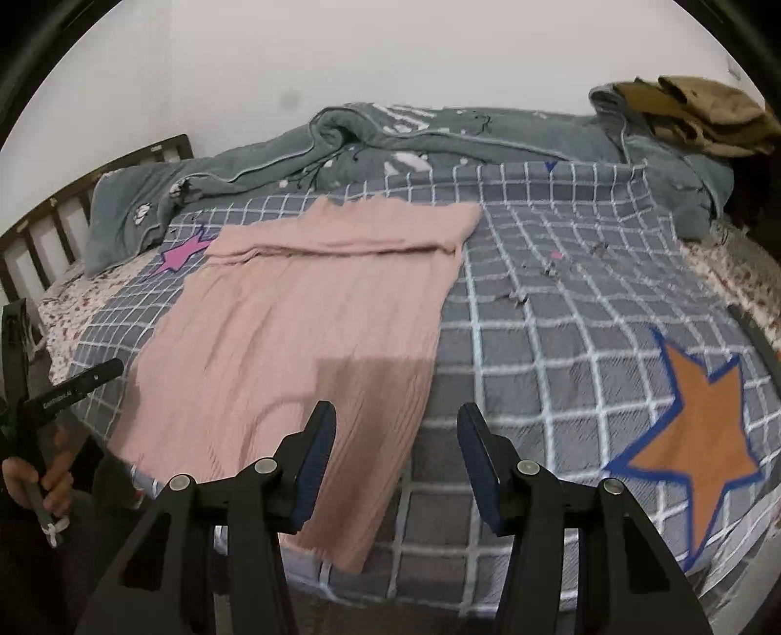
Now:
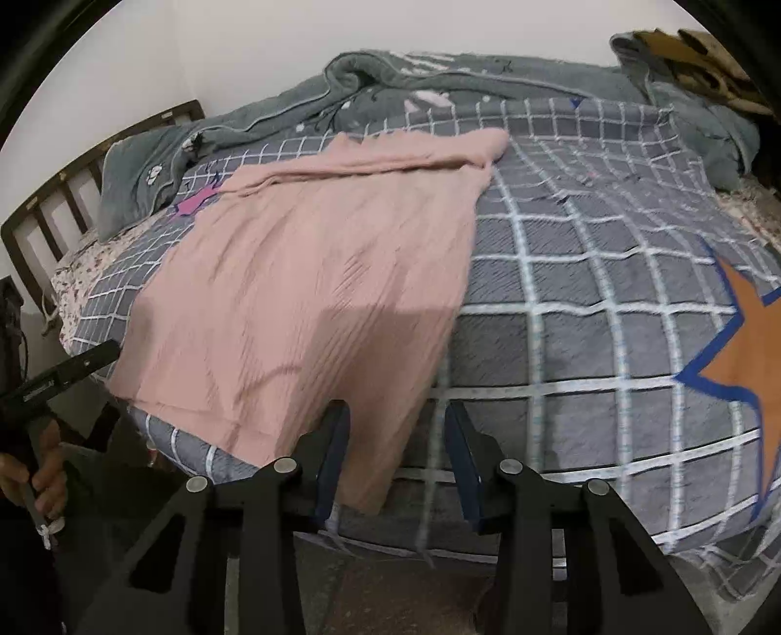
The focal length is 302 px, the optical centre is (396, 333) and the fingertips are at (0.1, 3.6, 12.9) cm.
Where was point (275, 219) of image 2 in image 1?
[260, 298]
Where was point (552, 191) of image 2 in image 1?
[514, 287]
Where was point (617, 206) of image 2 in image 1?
[574, 302]
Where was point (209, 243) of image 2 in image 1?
[199, 318]
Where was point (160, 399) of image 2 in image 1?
[164, 469]
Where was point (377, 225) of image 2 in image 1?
[353, 317]
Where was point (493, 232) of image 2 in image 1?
[454, 344]
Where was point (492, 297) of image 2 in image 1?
[448, 413]
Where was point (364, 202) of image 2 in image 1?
[342, 289]
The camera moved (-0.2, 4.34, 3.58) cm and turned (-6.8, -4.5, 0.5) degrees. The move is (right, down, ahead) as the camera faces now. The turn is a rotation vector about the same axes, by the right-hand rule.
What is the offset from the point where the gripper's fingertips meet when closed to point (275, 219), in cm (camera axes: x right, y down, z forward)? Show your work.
In image 1: (260, 298)
Lens distortion: too large to triangulate
Estimated depth ≈ 23.3 cm
Right of the camera ≈ -10.5 cm
Down from the camera ≈ -9.8 cm
From the fingertips = (right, down, depth) - fingertips = (-10.5, -9.8, 23.3) - (0.1, 3.6, 12.9) = (-10.6, -13.4, 10.4) cm
Would closing now pinch that exact spot? no
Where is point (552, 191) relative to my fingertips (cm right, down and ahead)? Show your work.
In image 1: (514, 287)
Lens distortion: too large to triangulate
Estimated depth ≈ 19.8 cm
Right of the camera ≈ 12.4 cm
Down from the camera ≈ -11.3 cm
From the fingertips = (right, down, depth) - fingertips = (12.4, -11.3, 19.8) - (0.1, 3.6, 12.9) = (12.3, -14.9, 6.9) cm
Would closing now pinch that exact spot? no
